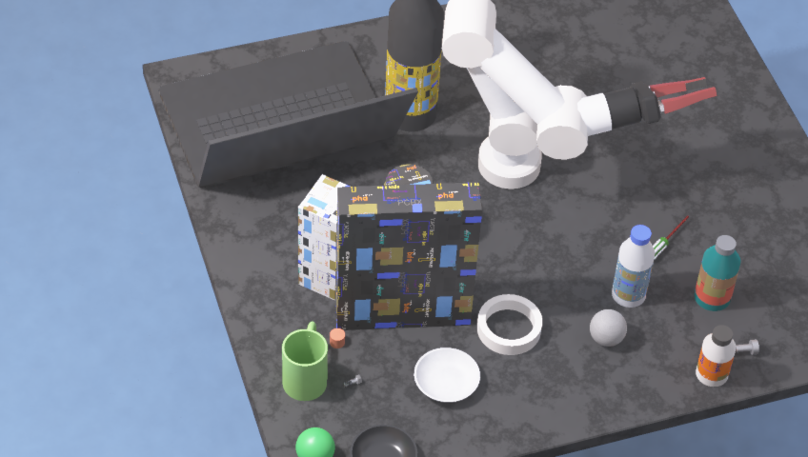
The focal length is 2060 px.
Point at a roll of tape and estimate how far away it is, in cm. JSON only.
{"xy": [513, 305], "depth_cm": 318.3}
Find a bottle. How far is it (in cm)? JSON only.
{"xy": [634, 268], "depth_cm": 313.0}
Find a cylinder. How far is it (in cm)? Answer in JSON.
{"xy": [337, 338], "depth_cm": 312.0}
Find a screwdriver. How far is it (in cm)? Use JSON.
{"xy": [664, 241], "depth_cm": 327.0}
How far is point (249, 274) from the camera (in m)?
3.217
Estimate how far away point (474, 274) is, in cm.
307.1
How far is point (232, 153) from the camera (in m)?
3.201
